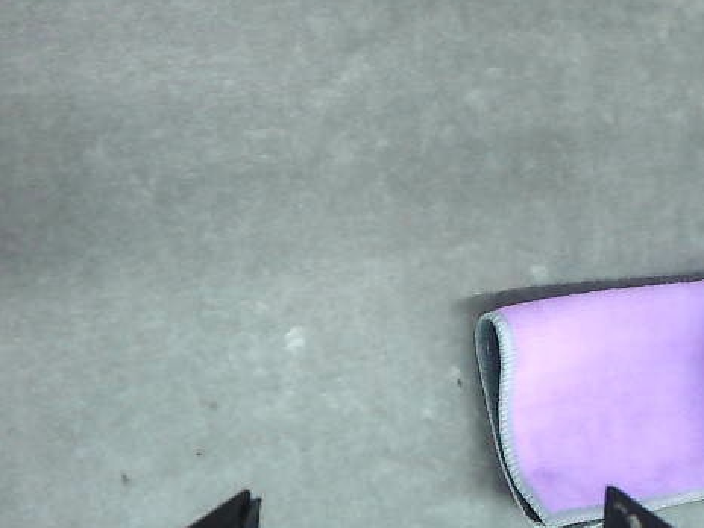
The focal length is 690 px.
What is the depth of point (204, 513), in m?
0.284
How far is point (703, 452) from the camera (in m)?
0.366
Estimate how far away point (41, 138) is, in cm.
26.6
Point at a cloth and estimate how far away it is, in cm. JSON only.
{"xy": [686, 392], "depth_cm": 36.0}
